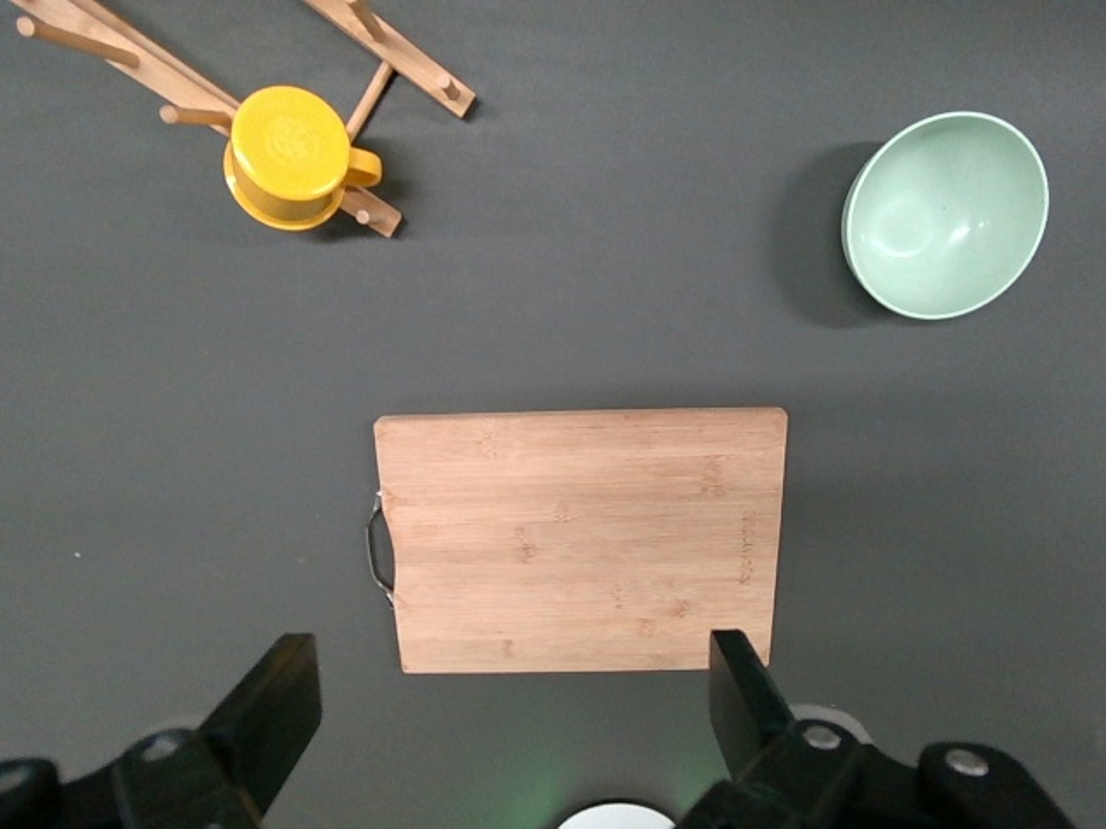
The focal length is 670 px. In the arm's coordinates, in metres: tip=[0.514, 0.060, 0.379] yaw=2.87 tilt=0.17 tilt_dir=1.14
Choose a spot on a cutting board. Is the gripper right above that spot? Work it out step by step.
Cutting board: at (579, 537)
Where the gripper would land: (557, 376)
Error right in the image ≈ 0.015 m
Error up in the image ≈ -0.137 m
Image right, in the arm's axes = (cos(yaw), sin(yaw)) = (cos(2.87), sin(2.87)) = (-0.963, 0.268)
Image up, in the arm's axes = (-sin(yaw), cos(yaw)) = (-0.268, -0.963)
Move = error right × image right + error up × image up = 0.015 × (-0.963, 0.268) + (-0.137) × (-0.268, -0.963) = (0.022, 0.136) m
New position = tip + move = (0.514, 0.060) + (0.022, 0.136) = (0.536, 0.196) m
Distance to move = √(0.022² + 0.136²) = 0.138 m
Lined up (within 0.02 m)? 0.138 ≥ 0.02, so no
